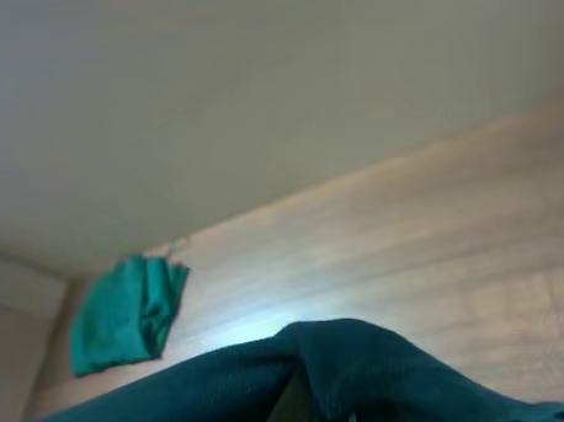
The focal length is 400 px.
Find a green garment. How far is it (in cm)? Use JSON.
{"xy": [129, 308], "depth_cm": 82.7}
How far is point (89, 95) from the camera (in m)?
0.564
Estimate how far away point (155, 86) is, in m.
0.561
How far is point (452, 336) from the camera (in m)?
0.542
